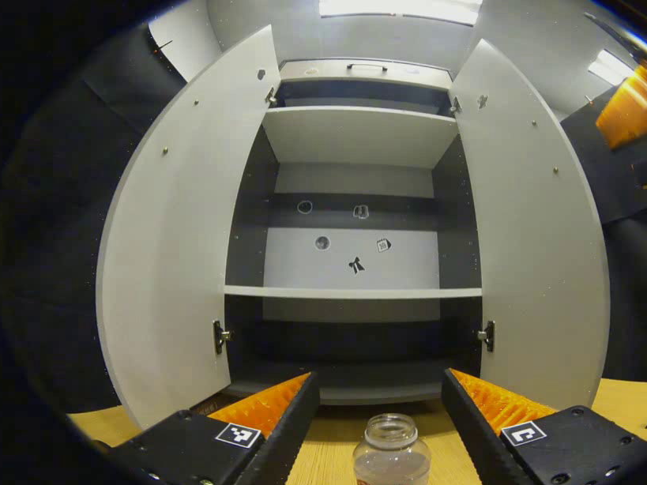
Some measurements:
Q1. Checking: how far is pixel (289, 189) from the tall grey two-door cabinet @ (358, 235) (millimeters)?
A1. 260

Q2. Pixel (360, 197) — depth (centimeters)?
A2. 70.4

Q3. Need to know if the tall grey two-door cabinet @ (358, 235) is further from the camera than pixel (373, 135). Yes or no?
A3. Yes.

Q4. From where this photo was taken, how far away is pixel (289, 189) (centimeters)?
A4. 73.5

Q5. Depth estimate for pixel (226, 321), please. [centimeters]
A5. 39.1

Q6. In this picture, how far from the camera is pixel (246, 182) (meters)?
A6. 0.507

